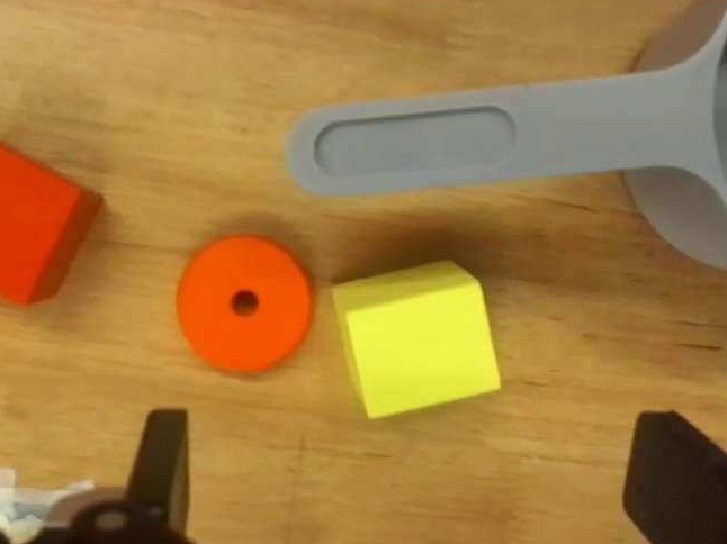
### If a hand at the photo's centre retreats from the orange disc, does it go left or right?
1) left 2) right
2)

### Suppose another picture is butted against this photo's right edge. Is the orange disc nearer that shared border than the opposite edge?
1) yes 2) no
2)

